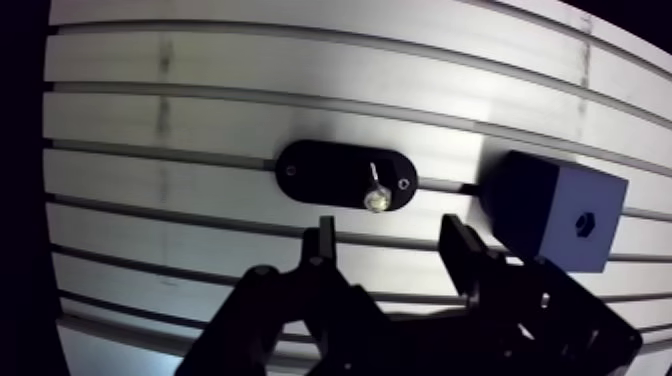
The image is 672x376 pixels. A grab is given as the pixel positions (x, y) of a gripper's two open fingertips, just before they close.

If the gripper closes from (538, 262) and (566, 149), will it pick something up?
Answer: Yes

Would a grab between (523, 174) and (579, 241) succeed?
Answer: No

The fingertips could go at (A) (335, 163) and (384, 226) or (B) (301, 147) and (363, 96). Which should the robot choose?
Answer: A

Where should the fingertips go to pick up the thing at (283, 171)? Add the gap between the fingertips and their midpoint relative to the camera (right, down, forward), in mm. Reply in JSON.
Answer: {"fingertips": [[363, 230], [370, 138]], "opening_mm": 66, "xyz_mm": [31, -4, 265]}

